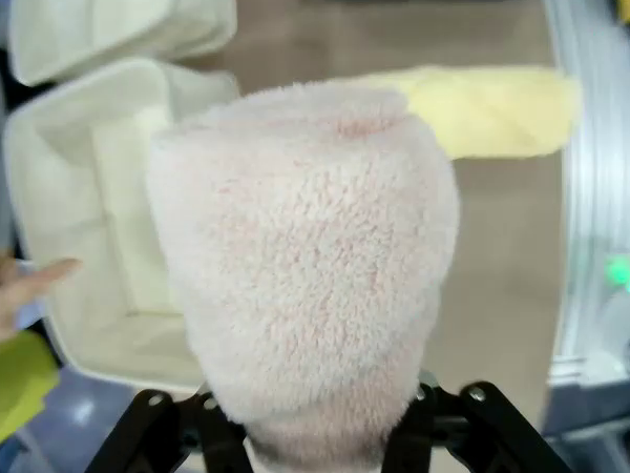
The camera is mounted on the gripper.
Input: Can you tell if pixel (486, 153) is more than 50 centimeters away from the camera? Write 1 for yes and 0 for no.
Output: 0
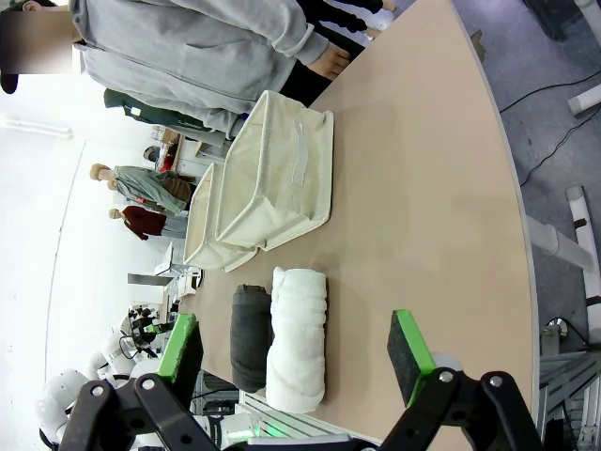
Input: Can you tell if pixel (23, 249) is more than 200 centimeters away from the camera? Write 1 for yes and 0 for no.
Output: 1
